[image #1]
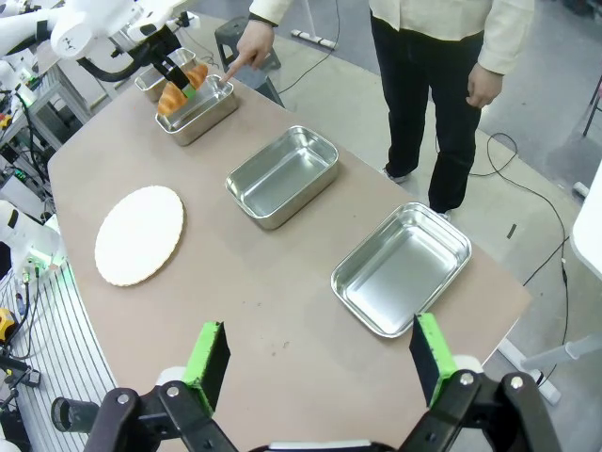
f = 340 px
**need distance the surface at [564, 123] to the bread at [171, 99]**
Estimated: 2088 mm.

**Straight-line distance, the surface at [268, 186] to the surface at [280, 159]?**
Somewhere around 56 mm.

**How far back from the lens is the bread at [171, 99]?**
Around 655 mm.

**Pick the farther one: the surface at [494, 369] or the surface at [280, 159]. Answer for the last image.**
The surface at [494, 369] is the farther one.

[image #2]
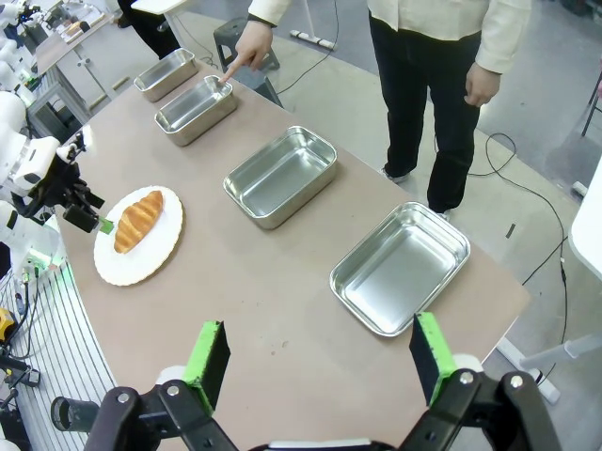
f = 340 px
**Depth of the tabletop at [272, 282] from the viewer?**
About 527 mm.

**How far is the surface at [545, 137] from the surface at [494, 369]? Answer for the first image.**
About 1312 mm apart.

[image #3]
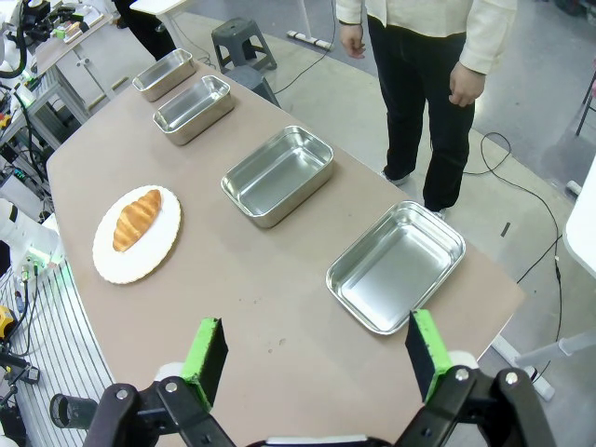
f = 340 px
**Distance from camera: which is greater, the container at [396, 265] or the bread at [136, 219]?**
That's the bread.

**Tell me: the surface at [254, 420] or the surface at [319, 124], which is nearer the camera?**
That would be the surface at [254, 420].

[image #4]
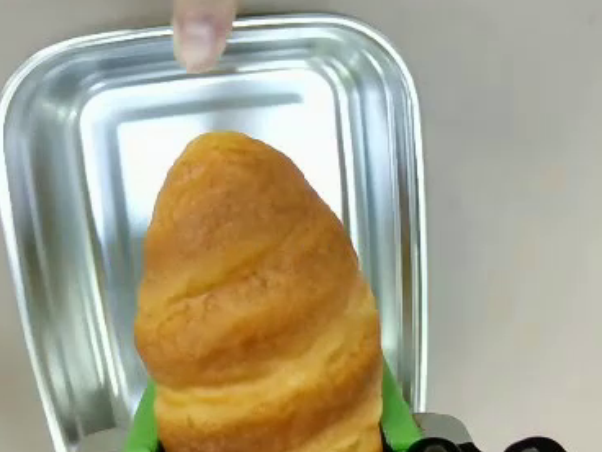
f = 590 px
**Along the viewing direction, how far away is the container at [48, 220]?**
189 mm or so.

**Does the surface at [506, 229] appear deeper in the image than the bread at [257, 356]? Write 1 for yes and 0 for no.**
1

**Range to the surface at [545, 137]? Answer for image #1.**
Depth: 1518 mm.

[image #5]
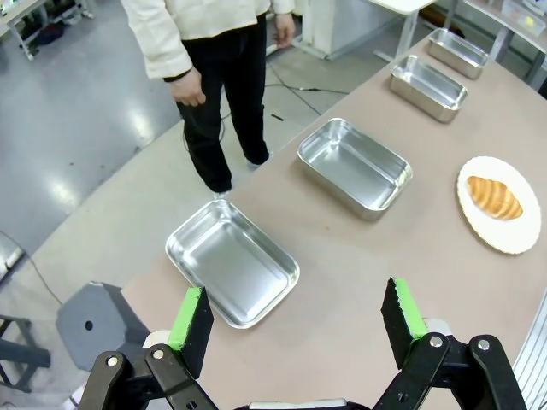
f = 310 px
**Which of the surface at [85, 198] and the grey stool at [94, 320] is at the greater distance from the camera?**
the surface at [85, 198]

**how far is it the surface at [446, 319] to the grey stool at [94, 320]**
approx 988 mm

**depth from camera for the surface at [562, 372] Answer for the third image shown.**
I'd estimate 959 mm.

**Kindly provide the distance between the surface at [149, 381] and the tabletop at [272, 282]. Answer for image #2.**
I get 267 mm.

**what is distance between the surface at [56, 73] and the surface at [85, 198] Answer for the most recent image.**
About 1729 mm, straight-line.

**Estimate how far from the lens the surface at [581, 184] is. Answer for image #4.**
Looks like 243 mm.

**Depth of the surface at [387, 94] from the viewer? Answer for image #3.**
I'd say 1107 mm.

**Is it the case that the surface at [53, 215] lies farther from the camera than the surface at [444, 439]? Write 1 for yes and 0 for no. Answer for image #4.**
1

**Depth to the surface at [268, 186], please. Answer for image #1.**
Roughly 616 mm.

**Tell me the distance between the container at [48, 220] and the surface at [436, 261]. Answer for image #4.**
Looks like 152 mm.

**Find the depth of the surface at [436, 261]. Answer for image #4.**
The camera is 242 mm from the surface at [436, 261].

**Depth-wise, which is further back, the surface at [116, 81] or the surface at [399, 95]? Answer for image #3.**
I think the surface at [116, 81].

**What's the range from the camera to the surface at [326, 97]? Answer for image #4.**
The camera is 216 mm from the surface at [326, 97].

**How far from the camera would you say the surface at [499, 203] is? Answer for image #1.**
I'd say 1410 mm.

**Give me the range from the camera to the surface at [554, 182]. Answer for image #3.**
1376 mm from the camera.

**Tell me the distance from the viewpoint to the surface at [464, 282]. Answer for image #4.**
246 mm, roughly.

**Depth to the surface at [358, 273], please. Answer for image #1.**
That's 491 mm.

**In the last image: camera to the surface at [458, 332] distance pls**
Its depth is about 414 mm.

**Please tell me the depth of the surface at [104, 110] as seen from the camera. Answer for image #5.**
I'd estimate 1927 mm.

